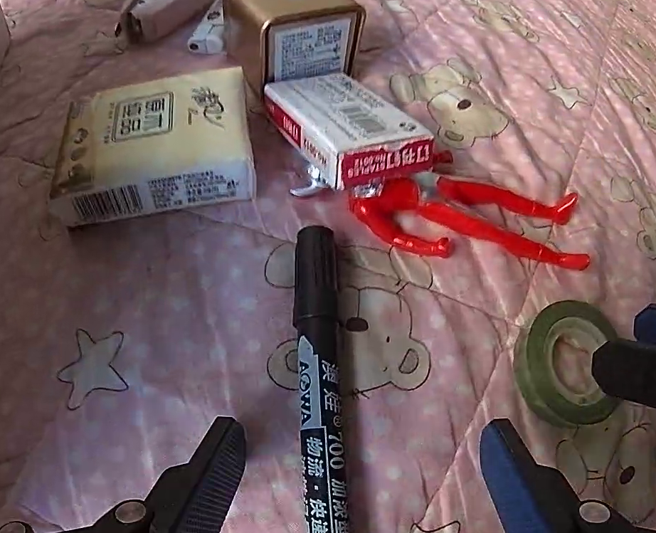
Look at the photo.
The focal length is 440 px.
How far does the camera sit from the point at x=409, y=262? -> The point at x=409, y=262 sits about 159mm away.
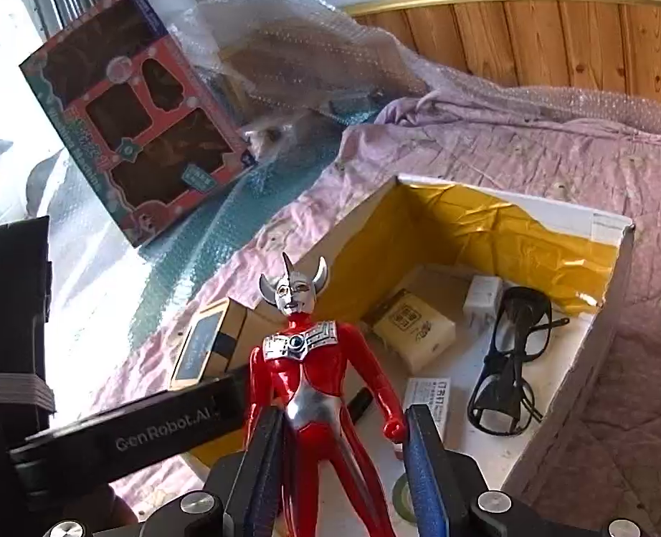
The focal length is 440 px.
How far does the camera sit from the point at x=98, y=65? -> The point at x=98, y=65 sits about 715mm away.
